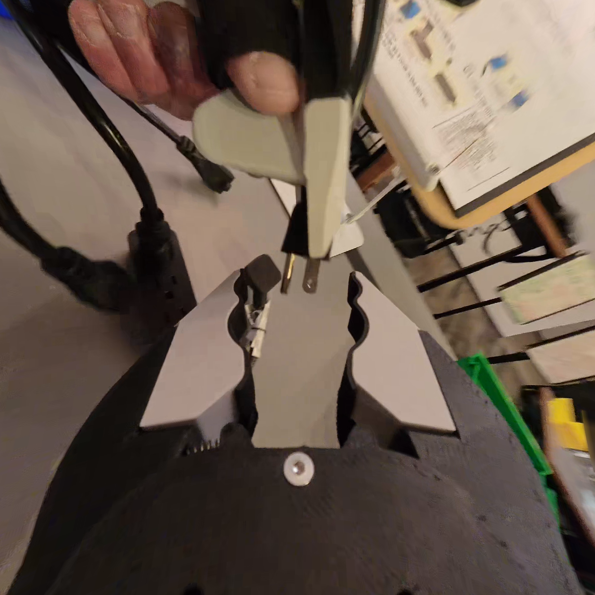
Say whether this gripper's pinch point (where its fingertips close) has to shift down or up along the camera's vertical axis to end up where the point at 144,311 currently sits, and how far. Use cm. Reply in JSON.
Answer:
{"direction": "down", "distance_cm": 2.6}

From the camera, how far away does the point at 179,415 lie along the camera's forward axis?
0.063 m

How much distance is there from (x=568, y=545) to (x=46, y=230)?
354.4cm

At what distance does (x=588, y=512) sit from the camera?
5.123ft

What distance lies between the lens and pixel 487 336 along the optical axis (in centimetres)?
376.6

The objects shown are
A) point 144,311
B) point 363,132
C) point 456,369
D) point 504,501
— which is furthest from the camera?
point 363,132

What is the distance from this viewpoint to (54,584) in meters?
0.037

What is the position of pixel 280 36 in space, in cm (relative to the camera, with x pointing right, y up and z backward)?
(-0.5, 8.5, -8.1)

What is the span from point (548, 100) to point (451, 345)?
3113 millimetres

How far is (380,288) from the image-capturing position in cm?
46.6

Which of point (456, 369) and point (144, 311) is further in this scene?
point (144, 311)

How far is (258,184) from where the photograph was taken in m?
0.361

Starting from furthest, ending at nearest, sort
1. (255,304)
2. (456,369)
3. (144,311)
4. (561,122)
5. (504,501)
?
(561,122), (255,304), (144,311), (456,369), (504,501)

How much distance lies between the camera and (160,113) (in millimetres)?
298

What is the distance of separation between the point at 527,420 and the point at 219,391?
2.884 m

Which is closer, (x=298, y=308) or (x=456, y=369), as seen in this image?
(x=456, y=369)

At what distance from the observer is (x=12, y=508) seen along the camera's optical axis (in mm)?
139

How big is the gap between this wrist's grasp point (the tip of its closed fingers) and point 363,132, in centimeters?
287.7

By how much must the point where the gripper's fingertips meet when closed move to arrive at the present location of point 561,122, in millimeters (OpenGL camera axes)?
(299, 184, -130)

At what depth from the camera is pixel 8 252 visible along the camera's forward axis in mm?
175

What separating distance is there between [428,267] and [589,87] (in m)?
3.286

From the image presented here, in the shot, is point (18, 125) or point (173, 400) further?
point (18, 125)

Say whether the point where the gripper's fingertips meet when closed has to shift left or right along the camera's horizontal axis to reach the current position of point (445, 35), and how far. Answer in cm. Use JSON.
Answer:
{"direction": "right", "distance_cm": 16.8}

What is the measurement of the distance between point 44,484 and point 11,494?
0.51 inches

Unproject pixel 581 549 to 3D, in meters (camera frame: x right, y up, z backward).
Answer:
(1.786, -1.585, -1.571)

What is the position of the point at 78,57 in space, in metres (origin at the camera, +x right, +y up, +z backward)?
(-0.096, 0.105, -0.109)

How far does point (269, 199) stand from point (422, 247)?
1.754 m
